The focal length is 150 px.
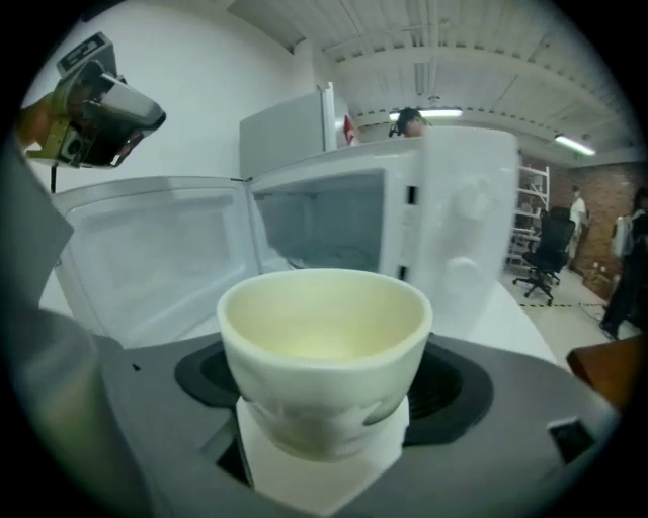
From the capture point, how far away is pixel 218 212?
25.9 centimetres

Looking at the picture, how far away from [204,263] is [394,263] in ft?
1.086

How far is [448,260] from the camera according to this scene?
0.138 m

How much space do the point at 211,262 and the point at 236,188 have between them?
0.161 meters

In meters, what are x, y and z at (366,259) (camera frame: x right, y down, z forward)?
(0.103, 0.001, 0.370)

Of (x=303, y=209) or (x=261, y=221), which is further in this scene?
(x=303, y=209)

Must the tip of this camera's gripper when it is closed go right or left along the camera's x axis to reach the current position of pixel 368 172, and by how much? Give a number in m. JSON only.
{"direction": "right", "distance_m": 0.066}

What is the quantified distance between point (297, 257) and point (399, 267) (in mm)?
293

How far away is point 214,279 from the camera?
26.9 cm

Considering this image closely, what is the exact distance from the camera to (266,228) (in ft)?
1.177

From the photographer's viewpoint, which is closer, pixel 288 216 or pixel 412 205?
pixel 412 205

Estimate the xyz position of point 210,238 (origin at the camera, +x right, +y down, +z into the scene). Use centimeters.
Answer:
(-22.1, -4.1, 25.4)

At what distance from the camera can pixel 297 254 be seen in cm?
44.9

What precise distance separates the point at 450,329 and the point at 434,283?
0.228 feet

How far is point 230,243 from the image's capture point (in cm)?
29.7

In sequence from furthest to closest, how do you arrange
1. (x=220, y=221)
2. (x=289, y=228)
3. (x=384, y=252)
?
(x=289, y=228)
(x=220, y=221)
(x=384, y=252)

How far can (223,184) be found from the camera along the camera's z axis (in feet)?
0.813

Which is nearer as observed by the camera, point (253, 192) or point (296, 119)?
point (253, 192)

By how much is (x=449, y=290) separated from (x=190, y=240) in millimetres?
394

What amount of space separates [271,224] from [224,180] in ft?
0.503

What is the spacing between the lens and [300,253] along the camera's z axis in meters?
0.460

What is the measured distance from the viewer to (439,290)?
0.498ft

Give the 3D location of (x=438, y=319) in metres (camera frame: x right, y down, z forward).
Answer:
(0.145, 0.076, 0.159)

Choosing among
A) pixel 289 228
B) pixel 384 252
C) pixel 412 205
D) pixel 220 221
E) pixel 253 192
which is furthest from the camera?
pixel 289 228

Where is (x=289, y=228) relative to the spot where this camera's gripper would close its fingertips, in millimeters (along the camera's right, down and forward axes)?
(-96, -144, 326)

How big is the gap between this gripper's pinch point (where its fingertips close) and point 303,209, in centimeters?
42.8
